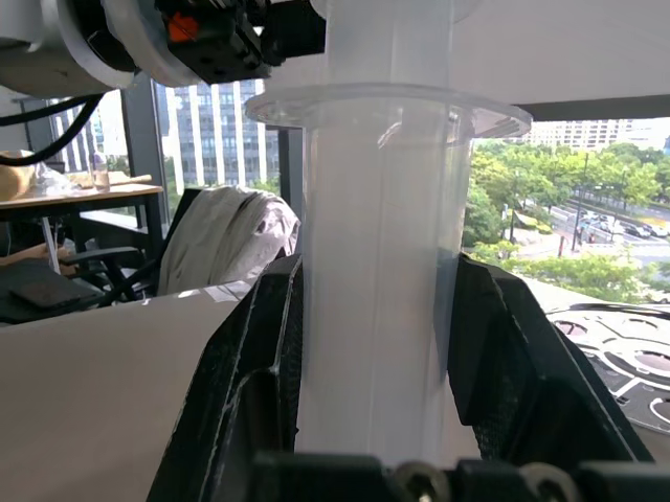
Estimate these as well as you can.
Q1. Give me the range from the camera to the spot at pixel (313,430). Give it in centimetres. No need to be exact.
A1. The depth is 9 cm.

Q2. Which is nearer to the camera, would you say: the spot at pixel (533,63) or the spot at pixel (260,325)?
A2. Looks like the spot at pixel (260,325).

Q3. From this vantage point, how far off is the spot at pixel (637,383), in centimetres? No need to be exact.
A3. Roughly 29 cm.

